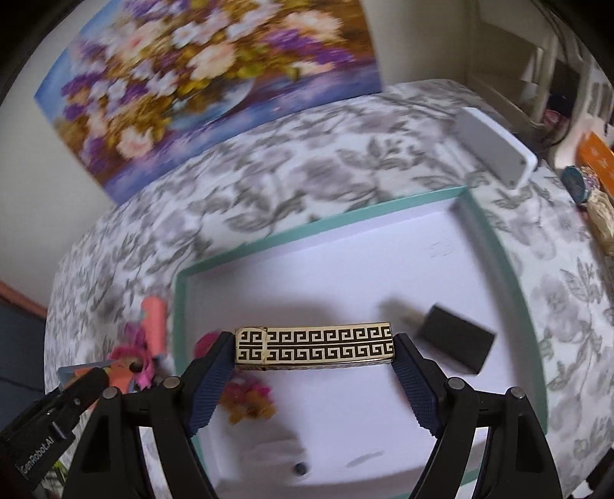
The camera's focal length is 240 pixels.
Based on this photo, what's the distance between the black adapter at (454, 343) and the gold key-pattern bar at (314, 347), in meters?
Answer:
0.087 m
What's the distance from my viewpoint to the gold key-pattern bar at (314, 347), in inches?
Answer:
4.2 in
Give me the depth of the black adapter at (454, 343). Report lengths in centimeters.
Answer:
11.9 cm
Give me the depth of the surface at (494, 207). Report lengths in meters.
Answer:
0.183 m
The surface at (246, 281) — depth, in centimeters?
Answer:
21.6 cm
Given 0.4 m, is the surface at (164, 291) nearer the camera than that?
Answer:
yes
